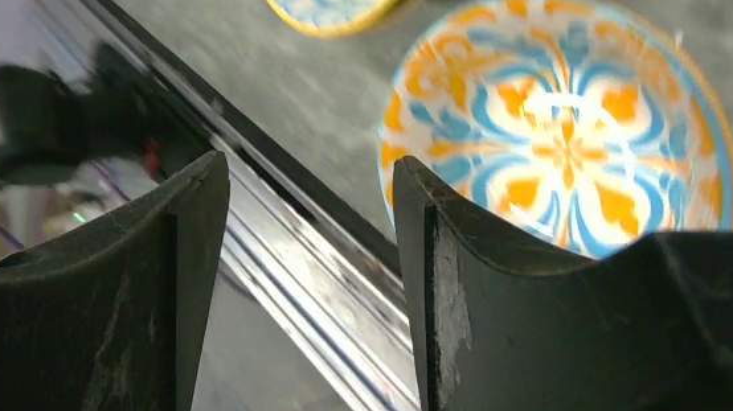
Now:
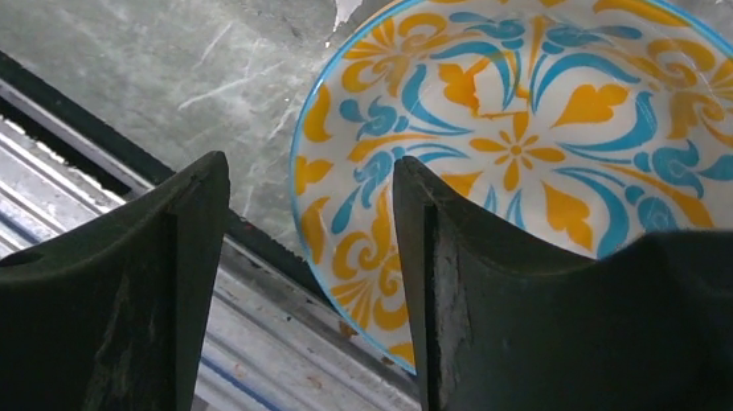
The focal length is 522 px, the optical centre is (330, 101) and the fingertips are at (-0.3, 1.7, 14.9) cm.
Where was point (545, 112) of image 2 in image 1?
[585, 117]
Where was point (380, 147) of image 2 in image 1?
[457, 151]
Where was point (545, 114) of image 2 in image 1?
[585, 118]
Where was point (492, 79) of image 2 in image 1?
[540, 94]
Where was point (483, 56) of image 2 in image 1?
[528, 75]
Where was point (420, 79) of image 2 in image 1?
[484, 96]
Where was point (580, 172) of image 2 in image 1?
[622, 168]
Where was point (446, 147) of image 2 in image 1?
[514, 153]
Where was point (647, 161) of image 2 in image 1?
[667, 149]
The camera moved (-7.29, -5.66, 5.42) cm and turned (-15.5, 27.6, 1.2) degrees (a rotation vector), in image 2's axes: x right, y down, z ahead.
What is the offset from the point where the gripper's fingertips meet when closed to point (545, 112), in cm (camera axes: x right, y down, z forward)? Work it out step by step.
In image 1: (585, 117)
Lens distortion: small
Corrected for the turn = (585, 117) rotated by (15.5, -27.6, -1.2) degrees = (316, -26)
Shift in x = 316 − 545 = -229 px
Pixels from centre = 316 − 330 = -14 px
Depth = (focal length × move right − pixels from centre × move ahead) / shift = (522 × (-7.29) − (-14) × 5.42) / (-229) = (-3805.38 − (-75.88)) / (-229) = -3729.5 / (-229) = 16.3 cm
Right of the camera = (x − centre x) × depth / focal length = (545 − 330) × 16.3 / 522 = 6.7 cm
Down from the camera = (y − centre y) × depth / focal length = (112 − 101) × 16.3 / 522 = 0.3 cm
From the fingertips = (right, down, depth) − fingertips = (6.7, 0.3, 16.3) − (-0.3, 1.7, 14.9) = (7.0, -1.4, 1.4) cm
Between the fingers? no
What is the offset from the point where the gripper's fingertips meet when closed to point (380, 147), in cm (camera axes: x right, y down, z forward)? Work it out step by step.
In image 1: (457, 151)
Lens distortion: small
Corrected for the turn = (457, 151) rotated by (15.5, -27.6, -1.2) degrees = (198, 6)
Shift in x = 198 − 380 = -182 px
Pixels from centre = 198 − 330 = -132 px
Depth = (focal length × move right − pixels from centre × move ahead) / shift = (522 × (-7.29) − (-132) × 5.42) / (-182) = (-3805.38 − (-715.44)) / (-182) = -3089.94 / (-182) = 17.0 cm
Right of the camera = (x − centre x) × depth / focal length = (380 − 330) × 17.0 / 522 = 1.6 cm
Down from the camera = (y − centre y) × depth / focal length = (147 − 101) × 17.0 / 522 = 1.5 cm
From the fingertips = (right, down, depth) − fingertips = (1.6, 1.5, 17.0) − (-0.3, 1.7, 14.9) = (1.9, -0.2, 2.1) cm
Between the fingers? maybe
